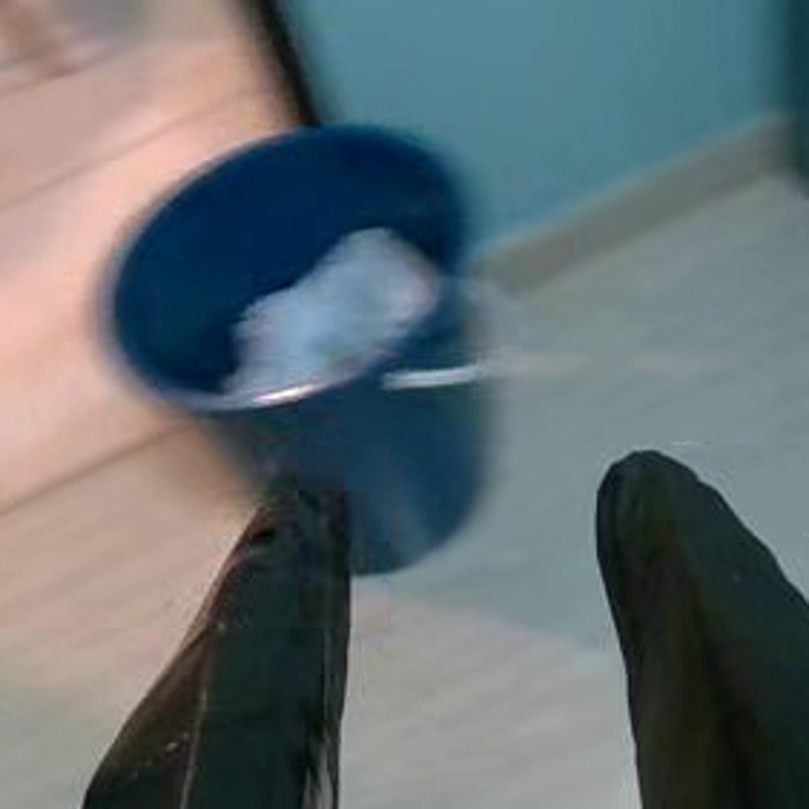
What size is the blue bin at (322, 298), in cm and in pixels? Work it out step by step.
Real size: about 31.8 cm
Edges: (190, 182), (485, 441)
Size in pixels = sqrt((485 - 190)^2 + (441 - 182)^2) = 393 px
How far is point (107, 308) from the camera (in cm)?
88.5
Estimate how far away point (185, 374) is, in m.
0.976
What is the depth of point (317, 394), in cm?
78.8
